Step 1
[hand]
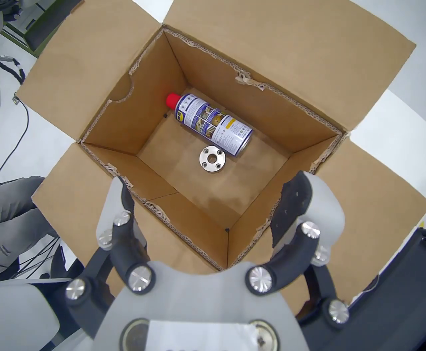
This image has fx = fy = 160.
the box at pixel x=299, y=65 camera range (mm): 191
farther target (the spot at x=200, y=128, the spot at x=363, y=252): spot at x=200, y=128
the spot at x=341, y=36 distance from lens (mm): 168
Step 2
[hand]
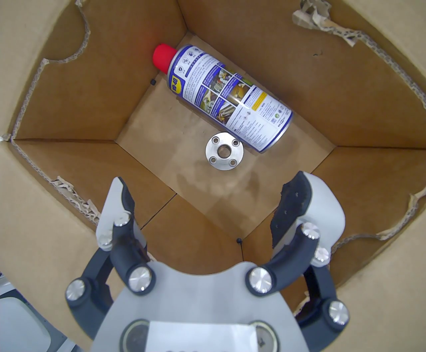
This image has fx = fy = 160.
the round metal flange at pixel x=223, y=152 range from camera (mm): 261
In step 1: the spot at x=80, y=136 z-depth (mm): 247
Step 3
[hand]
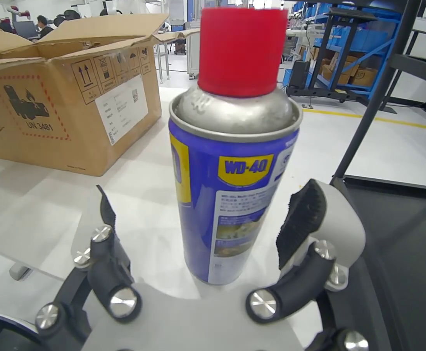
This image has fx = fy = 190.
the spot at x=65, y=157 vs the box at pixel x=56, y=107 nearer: box at pixel x=56, y=107
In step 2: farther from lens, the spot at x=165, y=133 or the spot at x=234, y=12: spot at x=165, y=133
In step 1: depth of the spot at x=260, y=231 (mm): 200
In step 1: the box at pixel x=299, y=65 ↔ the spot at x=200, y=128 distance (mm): 190
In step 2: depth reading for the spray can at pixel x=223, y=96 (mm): 185
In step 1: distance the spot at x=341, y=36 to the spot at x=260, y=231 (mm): 259
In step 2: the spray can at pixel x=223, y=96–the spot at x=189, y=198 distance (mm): 174
